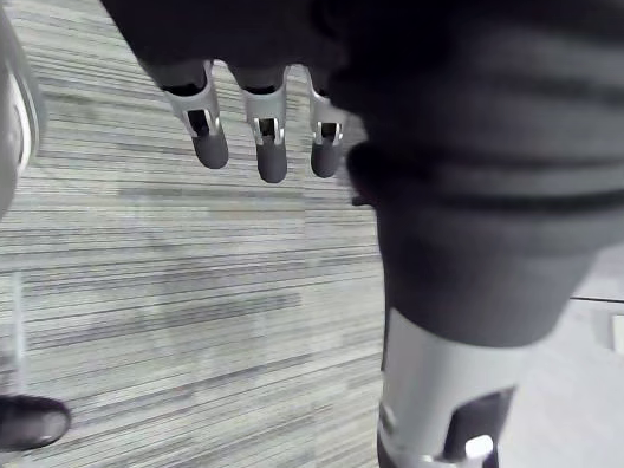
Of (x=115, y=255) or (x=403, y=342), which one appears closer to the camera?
(x=403, y=342)

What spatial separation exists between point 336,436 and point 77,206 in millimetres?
676

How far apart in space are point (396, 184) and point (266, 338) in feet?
2.243

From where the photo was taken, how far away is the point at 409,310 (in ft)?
0.208

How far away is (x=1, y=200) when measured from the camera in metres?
0.214

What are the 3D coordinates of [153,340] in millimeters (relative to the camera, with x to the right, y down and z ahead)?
(-256, 173, 585)

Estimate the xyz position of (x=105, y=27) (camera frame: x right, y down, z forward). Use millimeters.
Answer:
(-324, -325, 561)

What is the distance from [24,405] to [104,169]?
0.332m

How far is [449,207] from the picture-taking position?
5.1cm

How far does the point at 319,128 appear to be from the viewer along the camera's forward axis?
158 millimetres

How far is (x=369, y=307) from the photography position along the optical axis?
84.7 cm

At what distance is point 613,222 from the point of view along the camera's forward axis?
0.152 feet

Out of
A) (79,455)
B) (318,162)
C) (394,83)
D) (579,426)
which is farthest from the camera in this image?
(579,426)

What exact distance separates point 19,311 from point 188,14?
1.912 feet

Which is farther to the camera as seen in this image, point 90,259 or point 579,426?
point 579,426

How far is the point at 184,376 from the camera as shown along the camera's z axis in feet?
2.007

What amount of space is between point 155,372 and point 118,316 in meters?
0.111

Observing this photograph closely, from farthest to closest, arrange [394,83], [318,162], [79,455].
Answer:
[79,455]
[318,162]
[394,83]

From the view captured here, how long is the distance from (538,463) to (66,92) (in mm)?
1306

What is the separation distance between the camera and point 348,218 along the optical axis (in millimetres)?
815

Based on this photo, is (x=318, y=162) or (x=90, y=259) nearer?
(x=318, y=162)

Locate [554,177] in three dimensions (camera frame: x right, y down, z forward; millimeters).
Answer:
(32, -7, 46)

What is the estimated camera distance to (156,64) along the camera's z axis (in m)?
0.098
